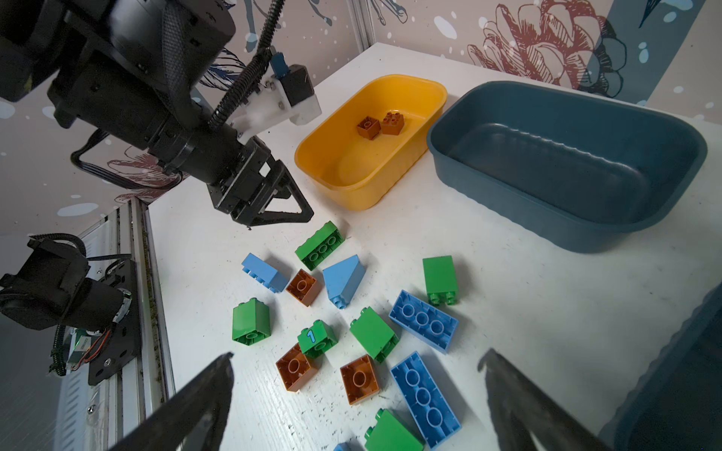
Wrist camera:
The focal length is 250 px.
Operator: Imagine sliding the yellow plastic tub at (x=354, y=168) to where the green brick at (x=327, y=238) is: how far left/right, up/down and forward/back does it go, by the camera's axes?
A. left 1.4in, then down 4.3in, then back 3.6in
B. left 1.4in, then up 4.3in, then back 3.6in
C. right 1.4in, then down 4.3in, then back 3.6in
D. right 1.4in, then up 4.3in, then back 3.6in
Robot: A
Operator: To end up at the green lego at (x=372, y=331), does the yellow plastic tub at (x=354, y=168) have to move farther from the camera or closer to it?
A. farther
B. closer
Robot: B
Operator: Should the gripper move right or left so that it ends up closer to the green lego at (x=372, y=331)?
A. left
B. right
Robot: B
